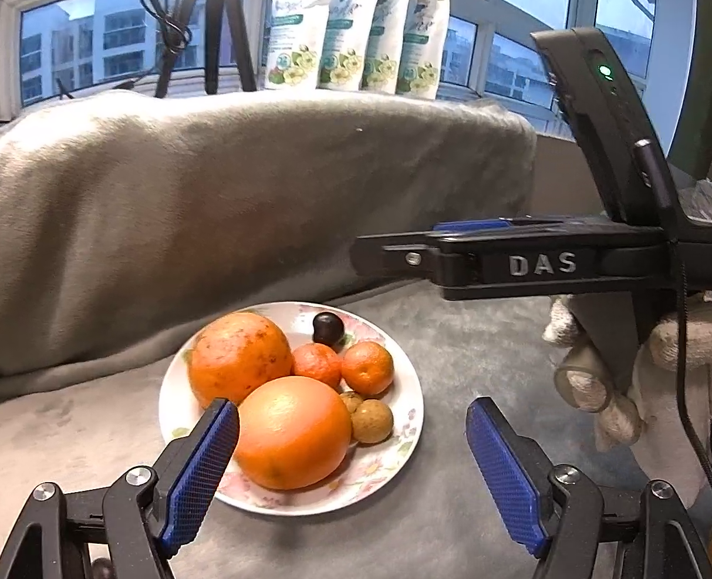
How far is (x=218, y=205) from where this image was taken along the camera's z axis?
242 millimetres

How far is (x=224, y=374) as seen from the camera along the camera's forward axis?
194mm

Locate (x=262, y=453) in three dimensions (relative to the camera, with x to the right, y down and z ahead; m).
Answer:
(-0.047, 0.082, 0.164)

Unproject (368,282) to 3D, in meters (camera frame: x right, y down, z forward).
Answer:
(0.014, -0.007, 0.380)

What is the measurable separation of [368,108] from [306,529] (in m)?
0.31

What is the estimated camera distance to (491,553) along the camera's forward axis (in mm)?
168

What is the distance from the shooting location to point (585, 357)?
14.2 centimetres

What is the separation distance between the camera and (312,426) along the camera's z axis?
0.573 ft

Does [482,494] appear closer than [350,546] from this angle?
No

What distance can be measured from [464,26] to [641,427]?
4.862ft

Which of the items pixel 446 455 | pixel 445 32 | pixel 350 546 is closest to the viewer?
pixel 350 546

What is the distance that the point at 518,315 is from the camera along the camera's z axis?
37.4 centimetres

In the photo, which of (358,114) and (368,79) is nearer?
(358,114)

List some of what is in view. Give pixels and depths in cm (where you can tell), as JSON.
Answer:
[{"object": "tripod", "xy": [219, 4]}, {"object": "floral plate", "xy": [401, 447], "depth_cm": 20.7}, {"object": "loose dark plum", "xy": [104, 576]}]

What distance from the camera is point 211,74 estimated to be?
330 millimetres

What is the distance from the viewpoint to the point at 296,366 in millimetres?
245

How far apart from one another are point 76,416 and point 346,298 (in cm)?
28.1

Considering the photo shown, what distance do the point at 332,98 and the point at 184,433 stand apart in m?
0.27
